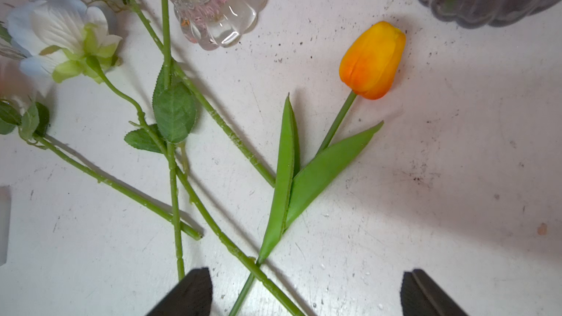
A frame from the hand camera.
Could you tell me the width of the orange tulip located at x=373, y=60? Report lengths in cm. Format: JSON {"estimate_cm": 3.2}
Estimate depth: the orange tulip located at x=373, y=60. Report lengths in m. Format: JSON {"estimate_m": 0.151}
